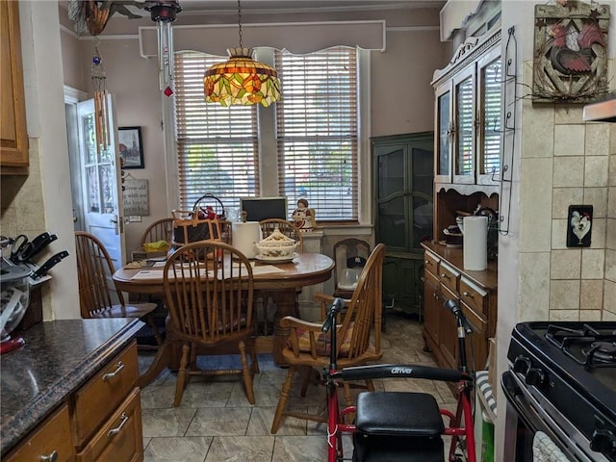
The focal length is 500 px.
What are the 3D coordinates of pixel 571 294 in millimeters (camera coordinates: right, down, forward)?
(968, 232, 1854)

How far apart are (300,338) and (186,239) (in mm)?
1127

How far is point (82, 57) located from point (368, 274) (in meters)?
3.90

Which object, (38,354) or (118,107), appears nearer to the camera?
(38,354)

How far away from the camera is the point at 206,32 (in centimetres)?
461

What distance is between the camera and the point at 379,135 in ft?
15.8

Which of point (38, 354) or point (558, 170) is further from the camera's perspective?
point (558, 170)

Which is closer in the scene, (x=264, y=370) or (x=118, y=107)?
(x=264, y=370)

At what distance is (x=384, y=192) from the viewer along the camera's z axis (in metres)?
4.61

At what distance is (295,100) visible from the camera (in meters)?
4.87

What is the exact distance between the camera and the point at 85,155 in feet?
15.3

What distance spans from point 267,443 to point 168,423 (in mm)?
610

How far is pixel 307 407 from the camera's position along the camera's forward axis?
117 inches

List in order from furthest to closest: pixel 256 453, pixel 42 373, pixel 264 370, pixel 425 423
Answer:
1. pixel 264 370
2. pixel 256 453
3. pixel 425 423
4. pixel 42 373

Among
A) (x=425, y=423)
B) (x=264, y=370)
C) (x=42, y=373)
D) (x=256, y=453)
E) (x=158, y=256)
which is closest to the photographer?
(x=42, y=373)

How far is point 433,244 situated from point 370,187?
4.54ft

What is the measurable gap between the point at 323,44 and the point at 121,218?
240cm

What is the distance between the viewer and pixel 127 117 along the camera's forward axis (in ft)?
15.8

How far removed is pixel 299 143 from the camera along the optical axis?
16.2ft

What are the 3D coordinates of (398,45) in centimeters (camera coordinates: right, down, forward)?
(85, -173, 472)

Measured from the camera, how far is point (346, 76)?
4824 millimetres

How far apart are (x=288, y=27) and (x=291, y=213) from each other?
1.72m

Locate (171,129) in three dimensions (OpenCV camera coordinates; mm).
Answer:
(-1312, -978, 4859)
